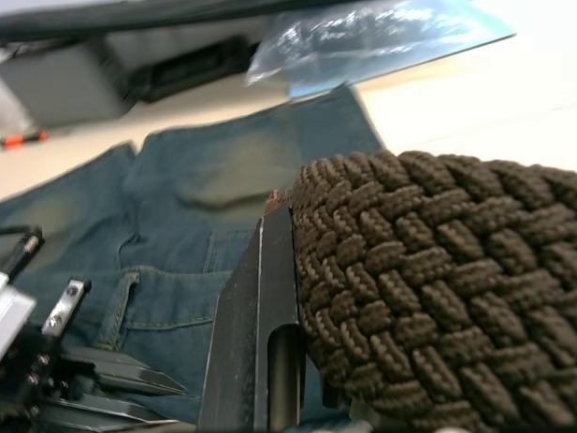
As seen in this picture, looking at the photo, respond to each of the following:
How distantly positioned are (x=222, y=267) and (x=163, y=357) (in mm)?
74

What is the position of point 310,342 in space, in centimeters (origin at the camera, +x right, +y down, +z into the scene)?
(0.4, 2.1, 6.2)

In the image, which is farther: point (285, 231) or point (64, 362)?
point (64, 362)

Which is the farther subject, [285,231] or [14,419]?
[14,419]

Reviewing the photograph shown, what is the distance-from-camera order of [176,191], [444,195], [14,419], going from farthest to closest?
[176,191], [14,419], [444,195]

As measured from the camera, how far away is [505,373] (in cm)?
5.6

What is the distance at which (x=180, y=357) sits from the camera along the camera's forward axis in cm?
23.9

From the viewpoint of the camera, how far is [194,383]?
0.222 metres

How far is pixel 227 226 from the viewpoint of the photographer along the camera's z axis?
0.318 m

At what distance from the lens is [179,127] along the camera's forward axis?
45.2cm

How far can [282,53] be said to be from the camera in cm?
45.9

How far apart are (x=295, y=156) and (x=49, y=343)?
0.250 meters

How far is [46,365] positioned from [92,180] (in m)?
0.277

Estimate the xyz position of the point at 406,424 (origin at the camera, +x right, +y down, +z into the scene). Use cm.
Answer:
(2.0, 3.4, 6.0)

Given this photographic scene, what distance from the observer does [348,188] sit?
0.212 feet

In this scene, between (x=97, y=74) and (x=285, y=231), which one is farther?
(x=97, y=74)

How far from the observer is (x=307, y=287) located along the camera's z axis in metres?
0.064

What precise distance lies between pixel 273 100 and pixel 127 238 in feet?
0.783

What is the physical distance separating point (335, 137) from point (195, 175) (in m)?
0.147

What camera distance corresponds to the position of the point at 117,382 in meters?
0.212

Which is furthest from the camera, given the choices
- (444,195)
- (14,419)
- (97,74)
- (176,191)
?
(97,74)

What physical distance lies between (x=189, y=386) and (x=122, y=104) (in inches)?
18.46

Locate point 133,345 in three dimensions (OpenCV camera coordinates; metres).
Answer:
(-0.106, 0.088, 0.250)
